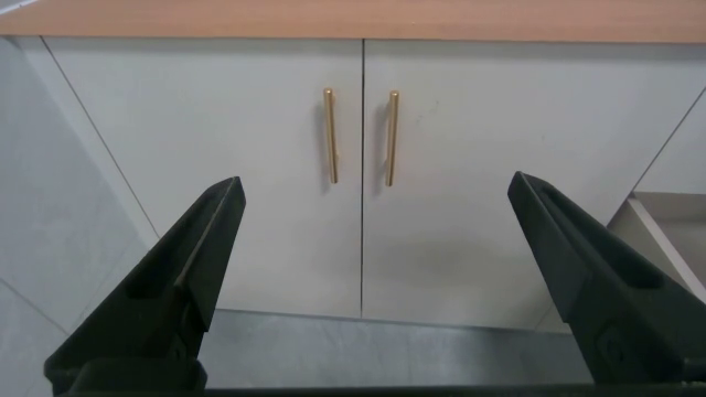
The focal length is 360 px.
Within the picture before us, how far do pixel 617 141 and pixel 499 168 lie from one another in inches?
5.72

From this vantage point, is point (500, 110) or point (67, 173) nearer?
point (500, 110)

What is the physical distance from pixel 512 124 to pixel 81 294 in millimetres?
668

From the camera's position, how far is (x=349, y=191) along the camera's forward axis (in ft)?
1.762

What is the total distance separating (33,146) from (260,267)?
390 millimetres

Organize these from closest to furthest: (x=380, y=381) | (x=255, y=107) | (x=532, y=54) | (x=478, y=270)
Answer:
(x=532, y=54), (x=255, y=107), (x=478, y=270), (x=380, y=381)

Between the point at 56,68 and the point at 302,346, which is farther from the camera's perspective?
the point at 302,346

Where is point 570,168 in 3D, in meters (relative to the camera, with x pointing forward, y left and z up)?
(0.477, -0.303, 0.047)

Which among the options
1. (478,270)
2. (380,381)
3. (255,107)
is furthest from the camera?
(380,381)

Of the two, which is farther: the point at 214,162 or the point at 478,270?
the point at 478,270

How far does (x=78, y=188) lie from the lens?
1.731ft

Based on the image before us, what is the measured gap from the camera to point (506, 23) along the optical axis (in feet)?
1.151

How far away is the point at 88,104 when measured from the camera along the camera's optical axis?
474 mm

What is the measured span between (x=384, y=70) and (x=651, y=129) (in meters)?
0.341

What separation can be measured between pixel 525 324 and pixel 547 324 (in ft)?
0.151

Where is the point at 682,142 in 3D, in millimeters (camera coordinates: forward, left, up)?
(440, -424, 76)

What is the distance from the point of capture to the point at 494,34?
35.7cm

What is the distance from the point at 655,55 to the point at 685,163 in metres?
0.187

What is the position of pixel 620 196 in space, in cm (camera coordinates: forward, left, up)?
(50.5, -39.5, 0.9)

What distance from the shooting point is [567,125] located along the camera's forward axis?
0.434m

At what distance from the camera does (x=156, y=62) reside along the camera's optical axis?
1.380 ft

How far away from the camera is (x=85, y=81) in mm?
449

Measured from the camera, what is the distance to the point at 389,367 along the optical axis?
2.709ft
